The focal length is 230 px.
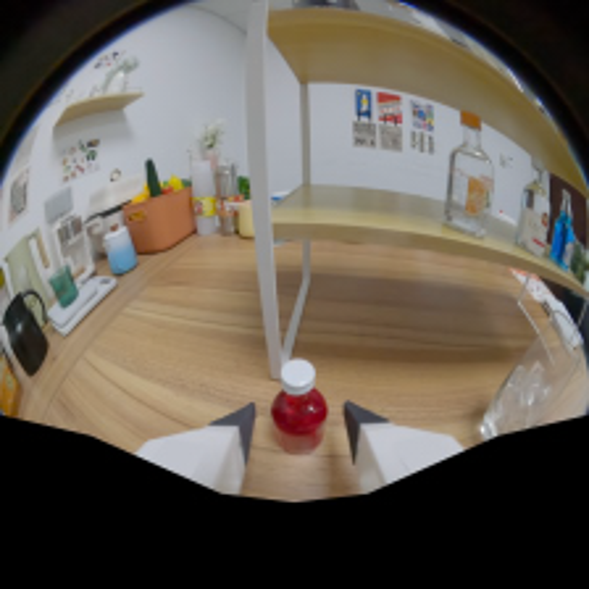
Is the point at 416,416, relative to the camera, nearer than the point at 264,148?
No

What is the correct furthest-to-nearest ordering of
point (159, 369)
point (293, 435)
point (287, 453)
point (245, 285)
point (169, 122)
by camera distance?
point (169, 122), point (245, 285), point (159, 369), point (287, 453), point (293, 435)

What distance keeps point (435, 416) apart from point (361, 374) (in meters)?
0.093

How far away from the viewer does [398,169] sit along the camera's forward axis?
153.3cm

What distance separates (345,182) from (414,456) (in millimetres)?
1950

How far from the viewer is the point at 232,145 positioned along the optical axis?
147.2 cm

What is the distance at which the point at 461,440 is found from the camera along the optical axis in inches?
5.42

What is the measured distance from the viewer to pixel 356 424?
0.107 meters

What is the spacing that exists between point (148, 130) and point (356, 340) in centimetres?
117.8

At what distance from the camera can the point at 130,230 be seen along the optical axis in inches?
19.71

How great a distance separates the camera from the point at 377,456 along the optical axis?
0.226 feet

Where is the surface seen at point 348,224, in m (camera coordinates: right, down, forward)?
(0.031, -0.041, 0.125)

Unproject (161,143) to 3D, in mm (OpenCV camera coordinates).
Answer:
(-653, -752, 786)

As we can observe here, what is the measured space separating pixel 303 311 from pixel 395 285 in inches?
6.84

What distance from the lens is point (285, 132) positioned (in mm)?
1532

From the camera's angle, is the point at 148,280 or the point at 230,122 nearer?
the point at 148,280

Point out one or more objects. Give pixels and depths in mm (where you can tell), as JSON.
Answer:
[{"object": "small wall shelf", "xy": [101, 103]}, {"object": "white shelf post", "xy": [261, 198], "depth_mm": 122}, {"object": "clear glass bottle", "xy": [469, 188]}, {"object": "black bag", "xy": [24, 332]}, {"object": "pale blue jar", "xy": [119, 248], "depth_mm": 411}, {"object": "orange basket", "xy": [161, 222], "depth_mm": 487}]

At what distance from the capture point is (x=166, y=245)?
0.531 meters
